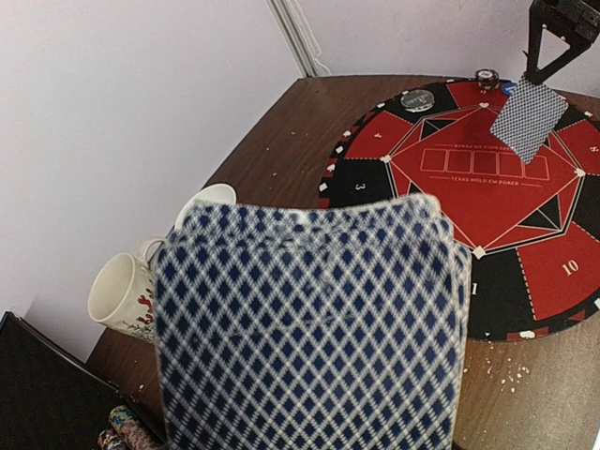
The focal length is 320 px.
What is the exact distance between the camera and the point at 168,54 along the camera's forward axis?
484 mm

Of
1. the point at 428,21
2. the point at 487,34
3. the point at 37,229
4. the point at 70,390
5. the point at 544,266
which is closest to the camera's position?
the point at 544,266

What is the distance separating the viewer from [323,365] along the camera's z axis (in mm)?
49

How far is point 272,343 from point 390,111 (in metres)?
0.553

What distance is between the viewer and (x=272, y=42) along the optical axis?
66.4cm

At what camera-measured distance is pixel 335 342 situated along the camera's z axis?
0.161 ft

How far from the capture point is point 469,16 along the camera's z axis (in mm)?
447

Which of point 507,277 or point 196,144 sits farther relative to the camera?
point 196,144

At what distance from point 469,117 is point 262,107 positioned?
1.512ft

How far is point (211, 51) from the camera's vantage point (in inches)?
21.70

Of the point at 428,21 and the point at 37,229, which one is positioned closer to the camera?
the point at 37,229

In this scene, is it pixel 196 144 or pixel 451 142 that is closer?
pixel 451 142

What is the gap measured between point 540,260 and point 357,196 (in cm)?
25.5

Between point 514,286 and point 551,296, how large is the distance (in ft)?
0.147

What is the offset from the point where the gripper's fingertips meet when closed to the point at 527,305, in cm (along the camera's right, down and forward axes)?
(22.4, 2.1, 17.3)

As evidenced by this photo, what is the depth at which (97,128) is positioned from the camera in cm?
42.5

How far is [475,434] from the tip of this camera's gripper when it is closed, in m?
0.239

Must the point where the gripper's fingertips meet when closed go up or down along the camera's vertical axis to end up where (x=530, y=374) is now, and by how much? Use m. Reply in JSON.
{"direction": "down", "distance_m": 0.082}

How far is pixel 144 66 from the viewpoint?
1.501ft

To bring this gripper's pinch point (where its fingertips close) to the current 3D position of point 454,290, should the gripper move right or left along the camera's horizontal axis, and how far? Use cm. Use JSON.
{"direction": "right", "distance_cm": 2.4}

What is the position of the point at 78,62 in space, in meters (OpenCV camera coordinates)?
(-0.371, -0.275, 0.361)

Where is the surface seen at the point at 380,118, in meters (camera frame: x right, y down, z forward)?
(0.125, -0.203, 0.523)

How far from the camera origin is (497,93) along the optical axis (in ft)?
1.488

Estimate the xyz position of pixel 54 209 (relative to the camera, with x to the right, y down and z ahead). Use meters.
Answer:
(-0.413, -0.039, 0.397)

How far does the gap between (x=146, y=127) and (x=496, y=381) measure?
631 mm

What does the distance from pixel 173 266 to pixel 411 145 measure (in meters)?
0.466

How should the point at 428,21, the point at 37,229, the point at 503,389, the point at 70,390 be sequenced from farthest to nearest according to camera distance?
the point at 428,21
the point at 37,229
the point at 70,390
the point at 503,389
